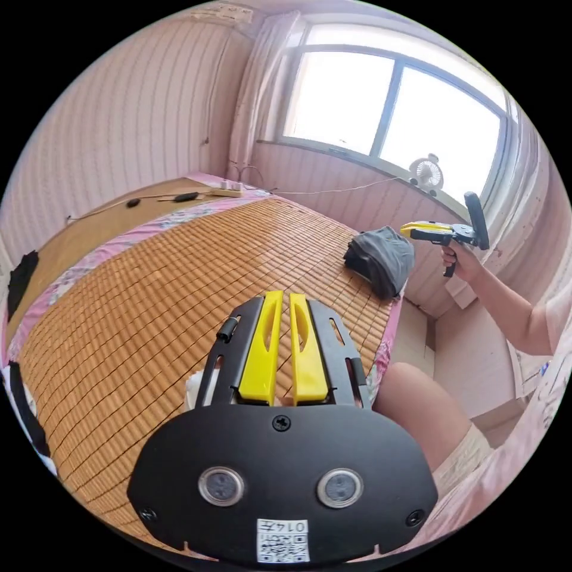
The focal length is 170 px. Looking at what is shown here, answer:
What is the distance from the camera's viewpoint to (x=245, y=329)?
3.41 inches

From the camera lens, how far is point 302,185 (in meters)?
1.511

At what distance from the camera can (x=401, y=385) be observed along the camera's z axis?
0.976 feet

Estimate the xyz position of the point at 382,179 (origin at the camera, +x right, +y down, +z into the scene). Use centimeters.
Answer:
(78.9, -93.4, 108.3)

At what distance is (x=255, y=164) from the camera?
5.229 ft

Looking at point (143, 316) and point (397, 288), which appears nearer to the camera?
point (143, 316)

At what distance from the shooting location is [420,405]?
24.0cm

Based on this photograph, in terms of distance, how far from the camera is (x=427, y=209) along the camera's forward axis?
99.2cm

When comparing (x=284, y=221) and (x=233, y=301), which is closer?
(x=233, y=301)

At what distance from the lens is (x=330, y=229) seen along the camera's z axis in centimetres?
86.0

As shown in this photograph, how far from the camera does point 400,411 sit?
0.255 meters

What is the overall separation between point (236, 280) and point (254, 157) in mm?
1839

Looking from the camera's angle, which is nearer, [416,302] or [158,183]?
[158,183]

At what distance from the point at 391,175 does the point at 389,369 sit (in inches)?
57.02

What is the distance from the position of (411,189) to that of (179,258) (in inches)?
63.90

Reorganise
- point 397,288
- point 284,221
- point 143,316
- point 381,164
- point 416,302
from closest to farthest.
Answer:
point 143,316 → point 397,288 → point 284,221 → point 381,164 → point 416,302

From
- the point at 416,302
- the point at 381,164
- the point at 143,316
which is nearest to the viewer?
the point at 143,316

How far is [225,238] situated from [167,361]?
1.654 ft

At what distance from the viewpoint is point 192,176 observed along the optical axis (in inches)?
50.28

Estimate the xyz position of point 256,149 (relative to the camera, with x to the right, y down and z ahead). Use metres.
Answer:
(-0.355, -1.592, 1.458)

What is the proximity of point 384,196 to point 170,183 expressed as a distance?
1.899m

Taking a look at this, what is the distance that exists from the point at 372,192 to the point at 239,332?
1.614m

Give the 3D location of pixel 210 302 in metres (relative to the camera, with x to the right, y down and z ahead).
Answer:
(-0.212, 0.030, 0.426)
